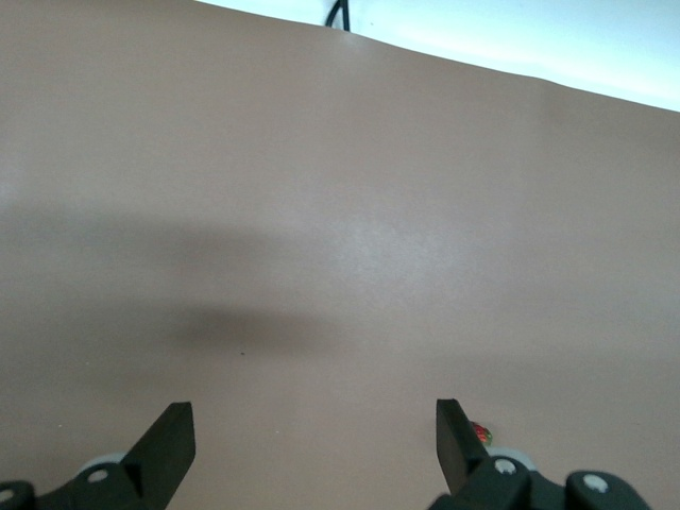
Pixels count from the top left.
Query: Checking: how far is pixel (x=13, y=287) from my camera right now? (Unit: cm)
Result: Around 32.7 cm.
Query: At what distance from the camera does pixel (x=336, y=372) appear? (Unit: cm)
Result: 36.0 cm, roughly.
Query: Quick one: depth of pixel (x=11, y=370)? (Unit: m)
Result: Maybe 0.328 m.
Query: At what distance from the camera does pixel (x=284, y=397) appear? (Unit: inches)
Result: 14.0 in from the camera.
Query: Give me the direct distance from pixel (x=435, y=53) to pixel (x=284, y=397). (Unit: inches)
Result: Roughly 13.5 in in a straight line.
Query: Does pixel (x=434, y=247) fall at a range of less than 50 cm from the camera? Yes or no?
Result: yes
